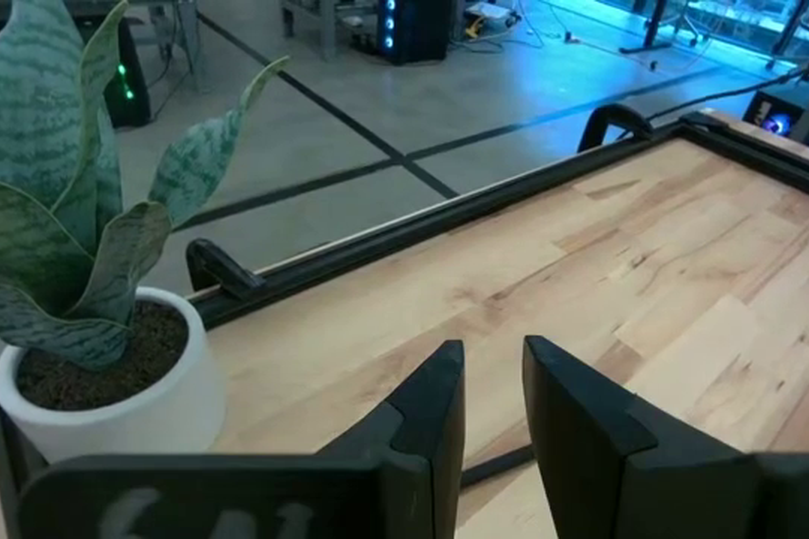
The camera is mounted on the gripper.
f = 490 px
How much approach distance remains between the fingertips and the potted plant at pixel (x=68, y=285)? Approx. 9.0 centimeters.
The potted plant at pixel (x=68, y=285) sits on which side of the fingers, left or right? Left.
